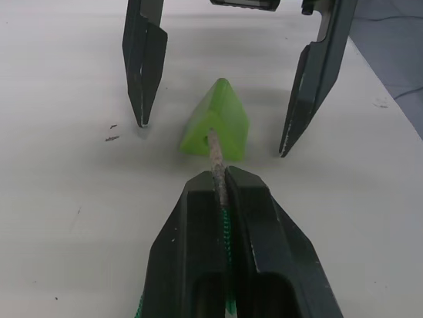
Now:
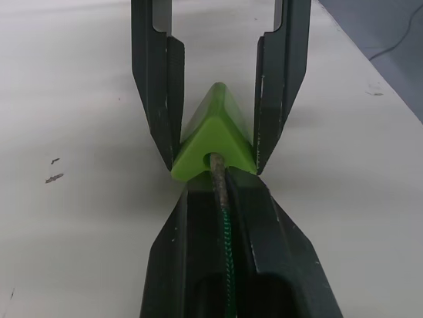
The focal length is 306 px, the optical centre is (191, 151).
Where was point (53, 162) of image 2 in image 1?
[112, 127]
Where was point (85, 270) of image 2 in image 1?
[134, 201]
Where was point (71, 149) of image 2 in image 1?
[126, 119]
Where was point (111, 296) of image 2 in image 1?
[153, 220]
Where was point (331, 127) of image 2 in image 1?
[339, 127]
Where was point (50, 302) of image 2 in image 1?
[107, 219]
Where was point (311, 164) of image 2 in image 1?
[319, 151]
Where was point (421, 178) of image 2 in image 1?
[409, 172]
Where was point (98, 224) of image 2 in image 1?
[145, 172]
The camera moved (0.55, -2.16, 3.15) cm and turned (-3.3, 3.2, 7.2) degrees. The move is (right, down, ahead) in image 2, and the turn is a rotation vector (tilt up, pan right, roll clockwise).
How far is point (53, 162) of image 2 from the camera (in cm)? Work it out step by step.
Same point in image 1: (112, 127)
Lens distortion: small
Without the rotation = (112, 127) rotated by (3.3, -3.2, -7.2) degrees = (89, 120)
Shift in y = 120 − 162 = -42 px
Pixels from centre = 120 − 151 = -31 px
Depth = (focal length × move down − pixels from centre × move ahead) / shift = (306 × (-2.16) − (-31) × 3.15) / (-42) = (-660.96 − (-97.65)) / (-42) = -563.31 / (-42) = 13.4 cm
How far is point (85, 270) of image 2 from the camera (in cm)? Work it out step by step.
Same point in image 1: (134, 201)
Lens distortion: small
Without the rotation = (134, 201) rotated by (3.3, -3.2, -7.2) degrees = (122, 191)
Shift in y = 191 − 270 = -79 px
Pixels from centre = 191 − 151 = 40 px
Depth = (focal length × move down − pixels from centre × move ahead) / shift = (306 × (-2.16) − 40 × 3.15) / (-79) = (-660.96 − 126) / (-79) = -786.96 / (-79) = 10.0 cm
